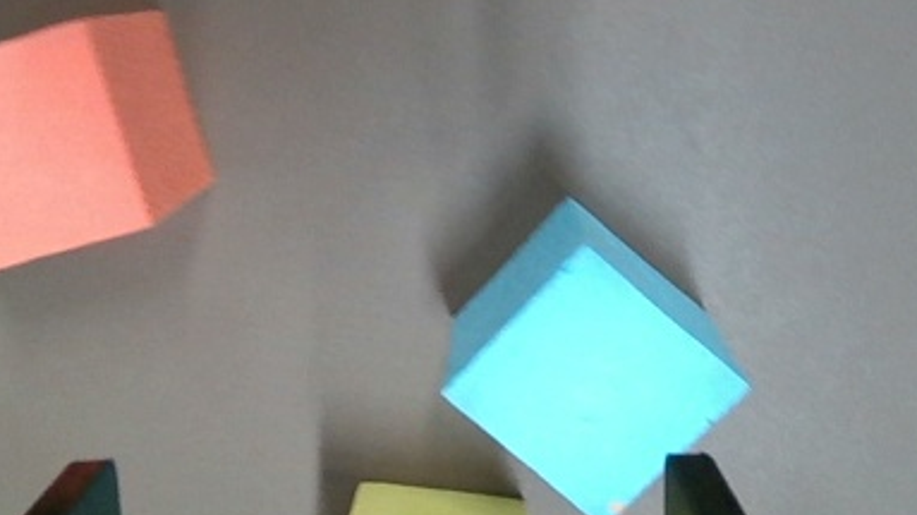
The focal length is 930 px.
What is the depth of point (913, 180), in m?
0.296
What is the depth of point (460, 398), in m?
0.249
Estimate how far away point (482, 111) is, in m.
0.300
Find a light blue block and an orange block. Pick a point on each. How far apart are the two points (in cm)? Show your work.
Light blue block: pixel (592, 362), depth ≈ 24.7 cm
Orange block: pixel (41, 144), depth ≈ 24.4 cm
Difference across the image ≈ 15.7 cm
Depth difference = 24.7 − 24.4 = 0.3 cm
Total distance = √(difference across the image² + depth difference²) = √(15.7² + 0.3²) = 15.7 cm
